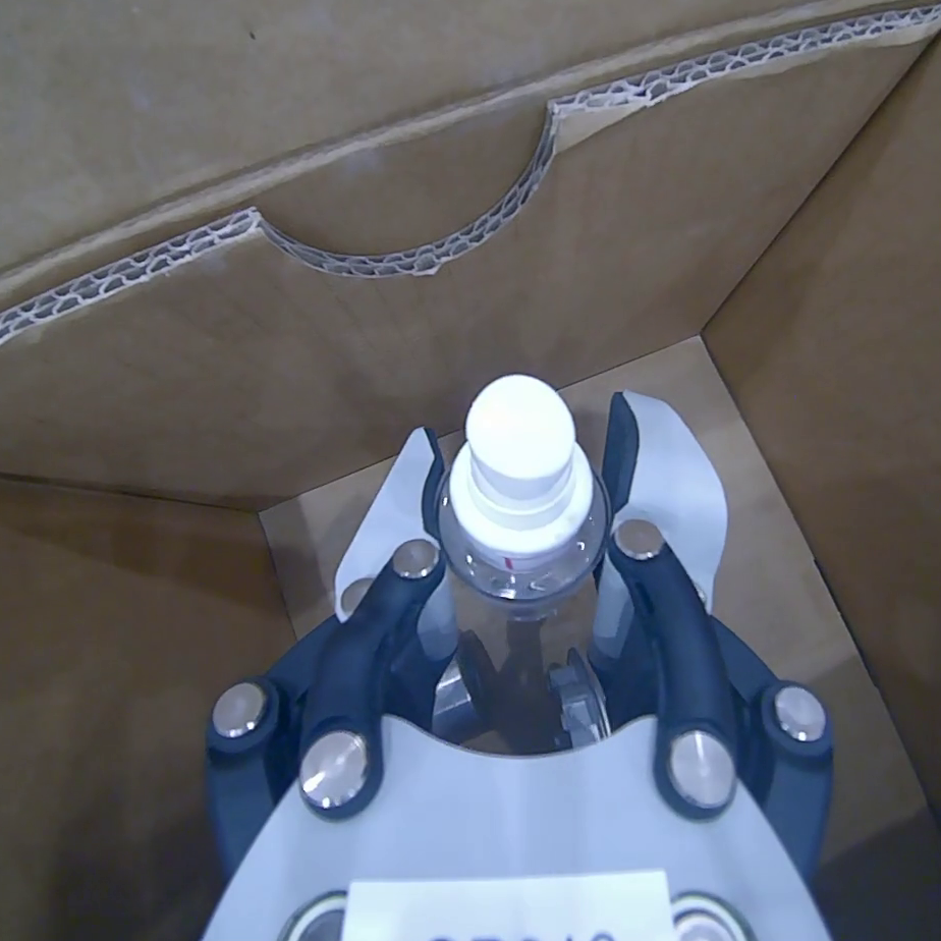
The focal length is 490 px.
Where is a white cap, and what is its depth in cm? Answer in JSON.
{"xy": [521, 477], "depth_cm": 7.7}
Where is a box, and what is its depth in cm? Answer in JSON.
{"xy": [299, 163], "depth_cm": 7.5}
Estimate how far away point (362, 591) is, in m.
0.087
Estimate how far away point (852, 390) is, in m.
0.164
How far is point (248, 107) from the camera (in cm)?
6.5
